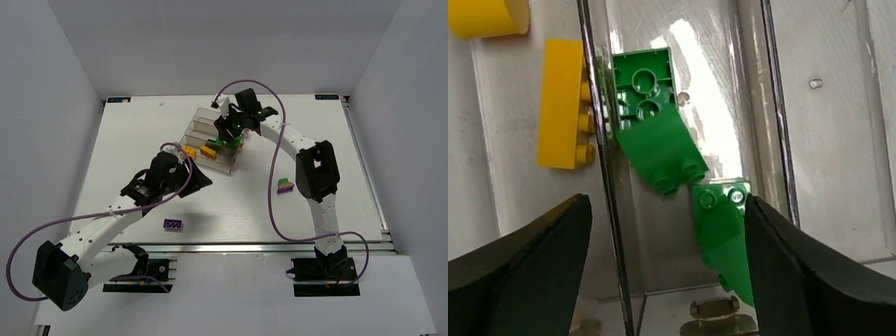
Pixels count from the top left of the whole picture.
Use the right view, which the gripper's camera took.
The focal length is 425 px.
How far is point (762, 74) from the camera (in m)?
0.24
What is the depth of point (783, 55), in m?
0.24
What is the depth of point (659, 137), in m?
0.20
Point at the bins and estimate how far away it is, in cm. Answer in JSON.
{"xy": [830, 109], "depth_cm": 24.7}
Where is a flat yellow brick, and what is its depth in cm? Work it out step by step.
Location: (563, 104)
Edges: (565, 169), (571, 39)
Size in the image = sqrt((571 - 565)^2 + (169 - 39)^2) = 130 px
Physical size ≈ 6.4 cm
Distance = focal length * physical size / size in the image = 425 * 6.4 / 130 = 20.9 cm
